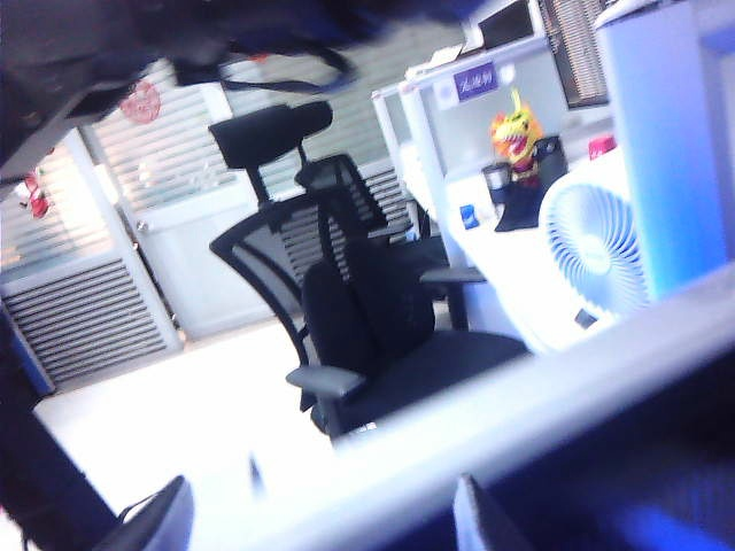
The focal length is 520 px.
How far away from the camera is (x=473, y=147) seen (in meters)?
1.498

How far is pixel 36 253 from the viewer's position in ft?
10.840

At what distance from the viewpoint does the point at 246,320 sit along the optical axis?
3.457 m

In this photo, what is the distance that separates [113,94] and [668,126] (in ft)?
1.057

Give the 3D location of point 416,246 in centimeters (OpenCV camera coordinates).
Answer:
(17.5, -11.5, 216.6)

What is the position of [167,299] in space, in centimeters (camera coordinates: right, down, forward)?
(-134.6, 16.4, 340.5)

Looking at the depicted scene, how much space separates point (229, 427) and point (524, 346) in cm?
155.7

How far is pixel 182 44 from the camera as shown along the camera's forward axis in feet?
0.705

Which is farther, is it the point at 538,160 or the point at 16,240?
the point at 16,240

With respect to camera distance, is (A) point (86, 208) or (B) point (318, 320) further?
(A) point (86, 208)

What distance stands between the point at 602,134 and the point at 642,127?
3.943ft

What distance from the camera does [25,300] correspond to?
11.183 feet

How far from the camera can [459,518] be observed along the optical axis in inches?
3.78

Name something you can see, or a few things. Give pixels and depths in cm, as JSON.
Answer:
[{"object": "office chair", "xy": [345, 299], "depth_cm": 147.4}, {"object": "desk fan", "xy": [597, 247], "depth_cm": 60.9}]

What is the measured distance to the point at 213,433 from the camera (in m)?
2.367

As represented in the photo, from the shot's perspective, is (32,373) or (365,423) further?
(32,373)

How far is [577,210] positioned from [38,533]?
1.919 feet

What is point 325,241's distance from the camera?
1.623m
